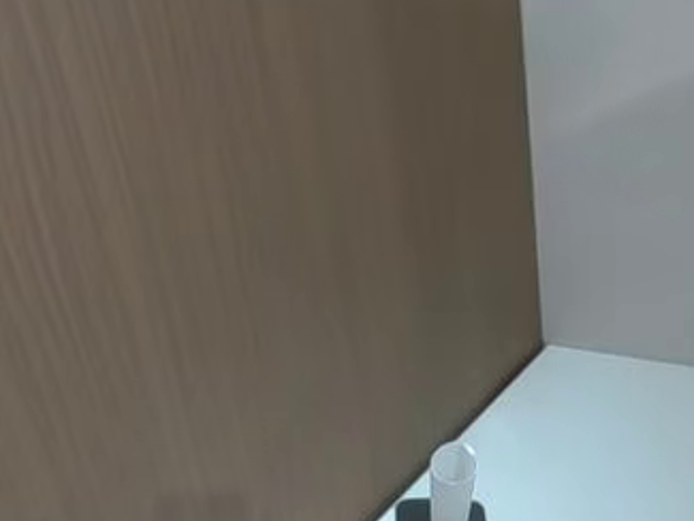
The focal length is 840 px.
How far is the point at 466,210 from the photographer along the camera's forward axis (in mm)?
684

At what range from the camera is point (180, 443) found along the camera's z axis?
0.454m

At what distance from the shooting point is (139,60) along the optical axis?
0.412 meters

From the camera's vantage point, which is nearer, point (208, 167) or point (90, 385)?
point (90, 385)

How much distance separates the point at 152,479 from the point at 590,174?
0.467m

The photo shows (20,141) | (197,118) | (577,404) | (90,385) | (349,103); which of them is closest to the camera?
(20,141)

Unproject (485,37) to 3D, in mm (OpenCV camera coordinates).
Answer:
(111, -175, 678)

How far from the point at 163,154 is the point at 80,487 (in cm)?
16.7

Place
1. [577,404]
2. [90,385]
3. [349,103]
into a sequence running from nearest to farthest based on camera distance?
[90,385], [349,103], [577,404]

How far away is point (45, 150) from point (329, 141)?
0.198m

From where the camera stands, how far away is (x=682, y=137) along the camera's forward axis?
2.190ft

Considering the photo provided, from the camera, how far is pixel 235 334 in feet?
1.581

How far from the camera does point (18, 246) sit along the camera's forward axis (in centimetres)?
36.9

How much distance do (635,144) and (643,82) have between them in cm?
5.1

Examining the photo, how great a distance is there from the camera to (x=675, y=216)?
0.699 metres

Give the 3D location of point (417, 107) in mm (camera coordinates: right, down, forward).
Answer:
(51, -107, 608)

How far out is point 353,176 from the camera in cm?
55.5

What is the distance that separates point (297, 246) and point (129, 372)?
13.9 cm

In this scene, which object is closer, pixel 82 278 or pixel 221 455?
pixel 82 278

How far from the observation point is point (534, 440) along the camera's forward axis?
2.288ft

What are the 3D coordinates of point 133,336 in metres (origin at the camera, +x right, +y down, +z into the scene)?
(-0.105, 0.038, 0.422)

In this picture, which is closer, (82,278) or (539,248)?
(82,278)

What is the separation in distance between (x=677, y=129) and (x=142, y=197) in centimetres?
44.7
